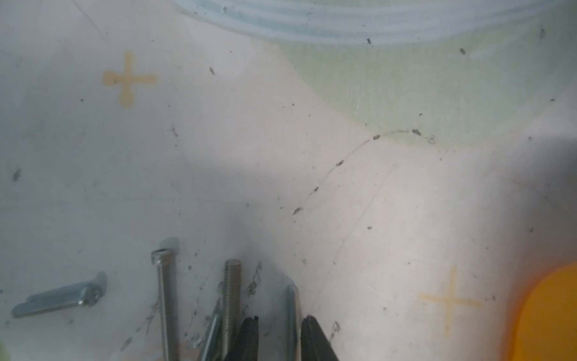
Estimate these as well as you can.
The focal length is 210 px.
[request] I want to know how far pixel (x=96, y=158) is from the camera.
A. 95 millimetres B. 153 millimetres
[reply] A. 95 millimetres
[request] how about pixel (x=351, y=156), is it farther than 160 millimetres from the camera
A. No B. Yes
[reply] A. No
[request] Let me know the depth of pixel (x=210, y=43).
A. 54 millimetres B. 107 millimetres
[reply] B. 107 millimetres
[request] What distance is pixel (x=266, y=163) from the camera at?
A. 39 millimetres B. 63 millimetres C. 103 millimetres D. 24 millimetres
[reply] C. 103 millimetres
[request] i need the depth for pixel (x=502, y=5)
A. 66 millimetres B. 126 millimetres
[reply] B. 126 millimetres
[request] Camera-to-pixel (x=61, y=300) range?
A. 85 millimetres B. 46 millimetres
[reply] A. 85 millimetres
